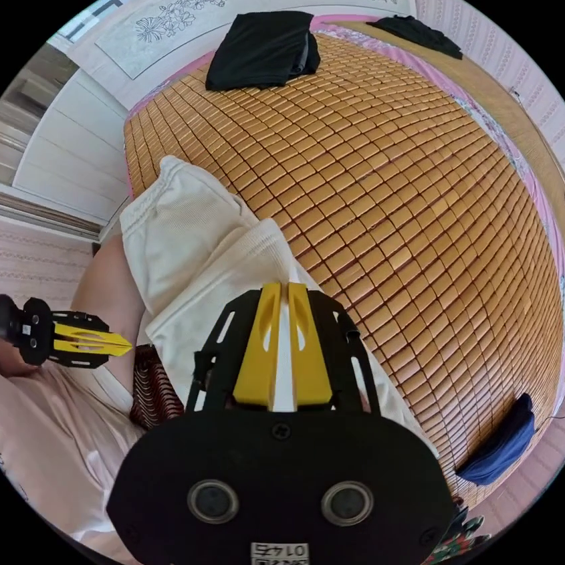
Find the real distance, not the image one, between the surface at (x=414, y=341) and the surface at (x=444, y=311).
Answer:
From the surface at (x=414, y=341) to the surface at (x=444, y=311) it is 6.2 cm.
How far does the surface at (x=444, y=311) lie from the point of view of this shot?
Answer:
From the lens, the surface at (x=444, y=311) is about 19.1 cm away.
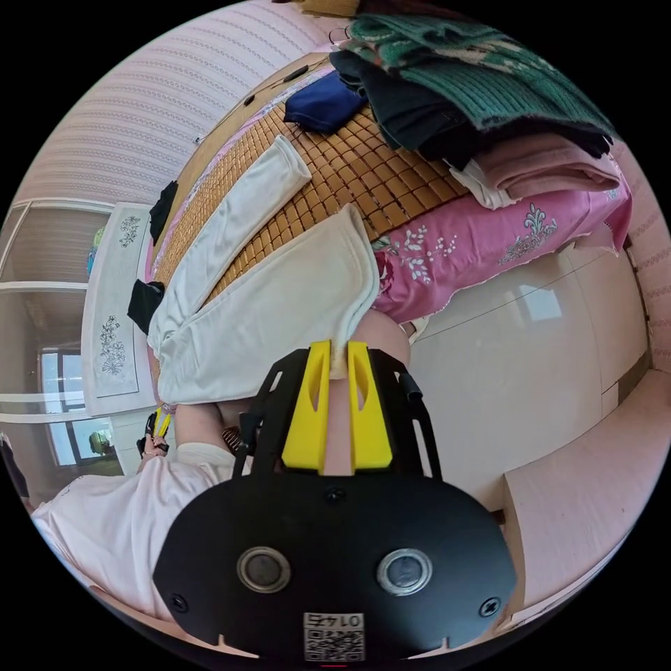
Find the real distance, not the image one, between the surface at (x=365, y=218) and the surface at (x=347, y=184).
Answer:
From the surface at (x=365, y=218) to the surface at (x=347, y=184) it is 6.8 cm.
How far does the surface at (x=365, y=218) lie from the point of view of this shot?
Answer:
From the lens, the surface at (x=365, y=218) is about 20.9 cm away.
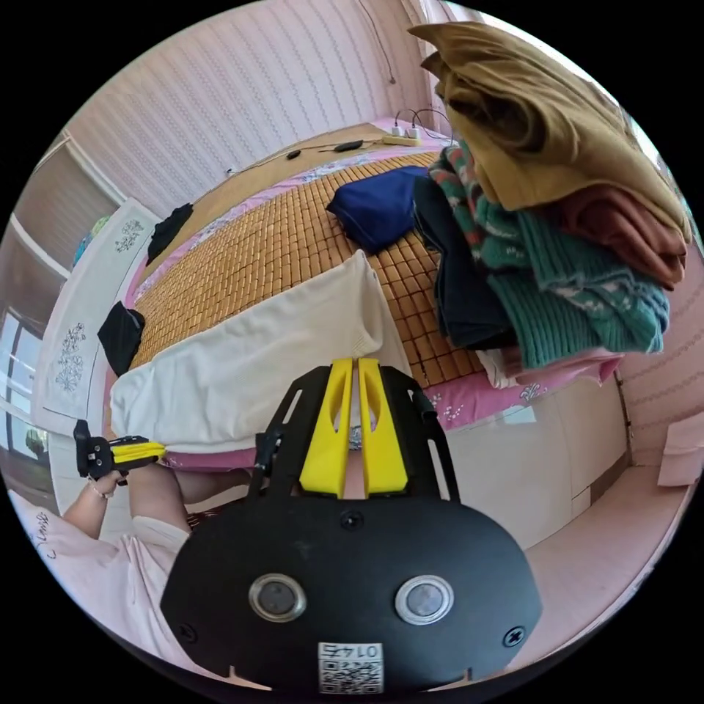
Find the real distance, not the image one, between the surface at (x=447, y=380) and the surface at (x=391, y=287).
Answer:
From the surface at (x=447, y=380) to the surface at (x=391, y=287) it is 16.5 cm.
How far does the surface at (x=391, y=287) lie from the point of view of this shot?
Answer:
From the lens, the surface at (x=391, y=287) is about 31.0 cm away.
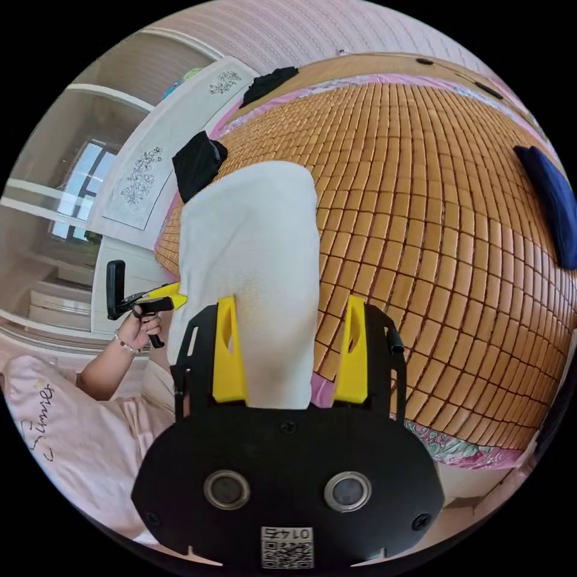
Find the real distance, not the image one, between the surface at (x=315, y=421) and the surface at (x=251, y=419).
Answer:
From the surface at (x=315, y=421) to the surface at (x=251, y=419) it is 2.1 cm.
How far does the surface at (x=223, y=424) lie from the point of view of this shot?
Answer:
From the lens, the surface at (x=223, y=424) is about 4.3 cm away.
